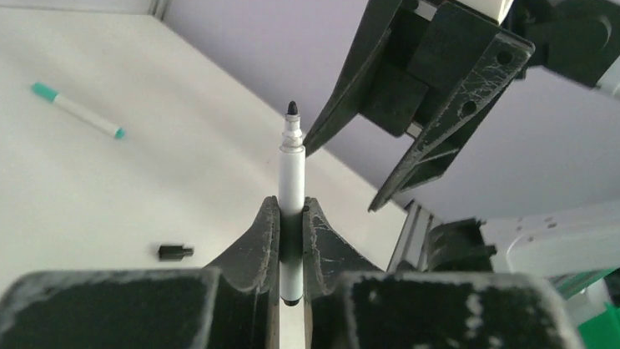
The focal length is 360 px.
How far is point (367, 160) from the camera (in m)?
0.751
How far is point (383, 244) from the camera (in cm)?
57.3
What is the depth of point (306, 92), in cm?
75.6
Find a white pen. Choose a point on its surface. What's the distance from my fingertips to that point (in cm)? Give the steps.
Where the fingertips would meet: at (293, 206), depth ≈ 14.9 cm
White pen: at (112, 128), depth ≈ 45.3 cm
Forward = object depth - fingertip depth = 45.3 - 14.9 = 30.4 cm
Right of the fingertips ≈ -23.3 cm
Down from the fingertips ≈ -6.1 cm
Distance = √(forward² + right² + down²) = √(30.4² + (-23.3)² + (-6.1)²) = 38.8 cm
